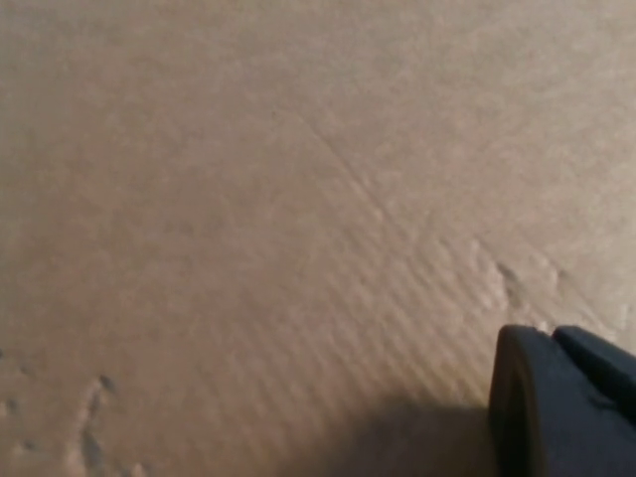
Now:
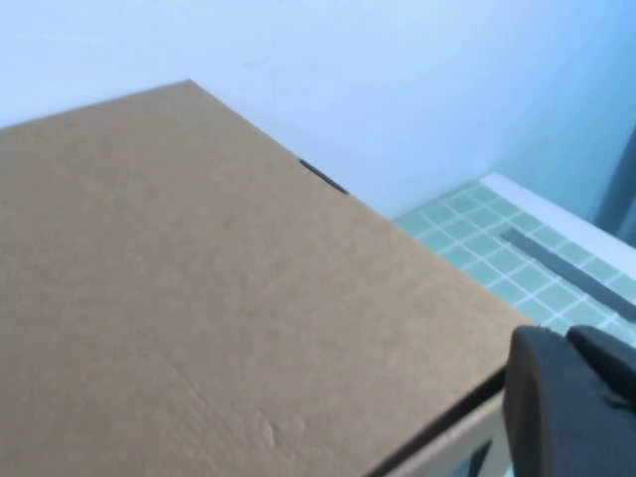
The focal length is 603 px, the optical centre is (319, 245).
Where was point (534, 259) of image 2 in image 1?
out of view
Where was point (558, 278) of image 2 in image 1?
out of view
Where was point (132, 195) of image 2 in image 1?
out of view
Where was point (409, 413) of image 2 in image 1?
out of view
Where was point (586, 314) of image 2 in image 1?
out of view
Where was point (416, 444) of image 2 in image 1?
out of view
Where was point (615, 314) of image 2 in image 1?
out of view
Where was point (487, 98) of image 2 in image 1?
out of view
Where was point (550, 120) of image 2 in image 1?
out of view
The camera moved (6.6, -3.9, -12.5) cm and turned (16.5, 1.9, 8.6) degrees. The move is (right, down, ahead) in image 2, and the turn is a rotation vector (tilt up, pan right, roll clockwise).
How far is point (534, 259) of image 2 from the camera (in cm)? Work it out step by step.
Match in image 1: out of view, so can't triangulate
Depth by eye ≈ 81.7 cm
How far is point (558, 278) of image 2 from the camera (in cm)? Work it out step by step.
Match in image 1: out of view, so can't triangulate
Depth by eye ≈ 78.9 cm
